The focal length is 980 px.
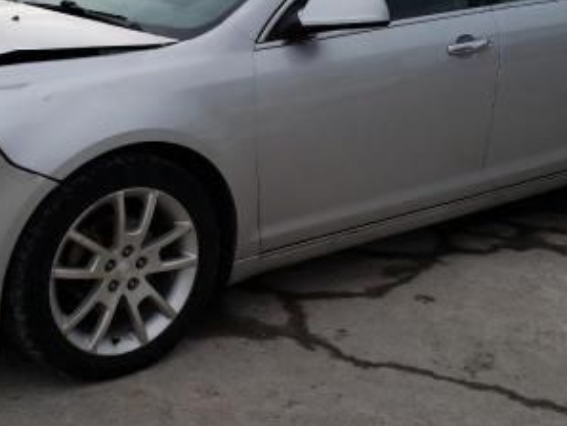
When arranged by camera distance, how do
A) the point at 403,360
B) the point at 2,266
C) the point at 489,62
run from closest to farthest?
the point at 2,266 → the point at 403,360 → the point at 489,62

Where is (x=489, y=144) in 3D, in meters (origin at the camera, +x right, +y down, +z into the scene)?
(0.84, -0.28, 4.06)

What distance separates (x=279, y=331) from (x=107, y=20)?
1249 mm

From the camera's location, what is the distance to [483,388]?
3190mm

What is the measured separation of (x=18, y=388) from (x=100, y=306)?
352mm

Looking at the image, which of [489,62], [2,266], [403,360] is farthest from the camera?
[489,62]

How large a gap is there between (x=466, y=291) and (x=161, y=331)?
1.36 metres

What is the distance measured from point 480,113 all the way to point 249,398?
1599mm

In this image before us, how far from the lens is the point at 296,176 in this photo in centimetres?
341

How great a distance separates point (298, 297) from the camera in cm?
381

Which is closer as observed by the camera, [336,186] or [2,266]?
[2,266]

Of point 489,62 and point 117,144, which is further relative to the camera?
point 489,62

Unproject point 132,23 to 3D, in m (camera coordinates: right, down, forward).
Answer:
(-0.52, -0.65, 3.32)

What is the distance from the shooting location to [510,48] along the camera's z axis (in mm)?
4019

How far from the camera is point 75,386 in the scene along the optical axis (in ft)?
9.99

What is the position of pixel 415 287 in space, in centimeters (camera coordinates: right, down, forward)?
(52, 29, 396)

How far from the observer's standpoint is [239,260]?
11.1 feet

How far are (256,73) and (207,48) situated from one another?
19cm

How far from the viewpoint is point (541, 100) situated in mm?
4215

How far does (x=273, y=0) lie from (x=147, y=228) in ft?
2.99

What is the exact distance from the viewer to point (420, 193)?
3.88 meters

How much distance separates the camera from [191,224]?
3.15 m

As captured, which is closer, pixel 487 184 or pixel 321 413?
pixel 321 413
